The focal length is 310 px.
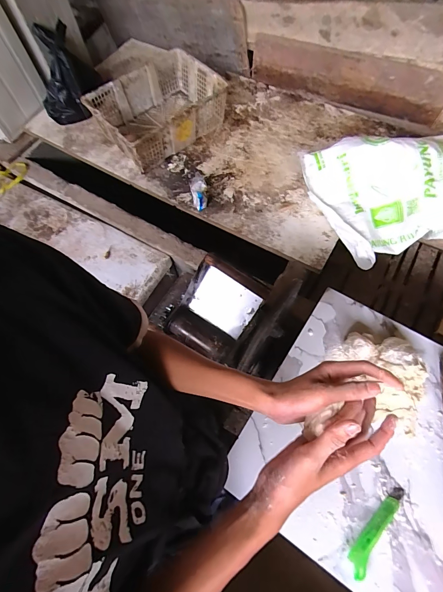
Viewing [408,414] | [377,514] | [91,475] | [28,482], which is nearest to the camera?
[28,482]

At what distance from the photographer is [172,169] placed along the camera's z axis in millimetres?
1195

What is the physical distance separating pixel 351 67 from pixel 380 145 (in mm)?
520

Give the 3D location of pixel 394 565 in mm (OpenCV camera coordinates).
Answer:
(299, 464, 533)

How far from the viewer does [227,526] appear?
335mm

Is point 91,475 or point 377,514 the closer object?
point 91,475

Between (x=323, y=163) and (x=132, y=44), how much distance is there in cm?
116.3

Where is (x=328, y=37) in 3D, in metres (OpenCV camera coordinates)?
(0.409, -0.990, 1.181)

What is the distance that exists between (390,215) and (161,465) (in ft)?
3.173

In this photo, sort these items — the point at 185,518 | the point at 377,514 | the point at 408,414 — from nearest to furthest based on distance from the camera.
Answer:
the point at 185,518, the point at 377,514, the point at 408,414

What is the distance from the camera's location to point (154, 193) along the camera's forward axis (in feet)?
3.796

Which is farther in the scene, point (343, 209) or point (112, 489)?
point (343, 209)

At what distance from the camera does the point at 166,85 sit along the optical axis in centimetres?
135.5

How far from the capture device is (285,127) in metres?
1.242

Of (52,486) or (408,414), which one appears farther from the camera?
(408,414)

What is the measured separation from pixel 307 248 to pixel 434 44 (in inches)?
33.79

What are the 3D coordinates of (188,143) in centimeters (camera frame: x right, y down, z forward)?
(-12.9, -59.1, 119.4)

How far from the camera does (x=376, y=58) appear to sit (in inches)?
46.30

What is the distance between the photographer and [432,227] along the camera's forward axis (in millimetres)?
923

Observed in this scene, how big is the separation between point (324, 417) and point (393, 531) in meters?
0.393

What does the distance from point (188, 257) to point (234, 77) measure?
0.906 metres

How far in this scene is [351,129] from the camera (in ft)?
4.048

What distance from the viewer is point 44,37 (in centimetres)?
111.9
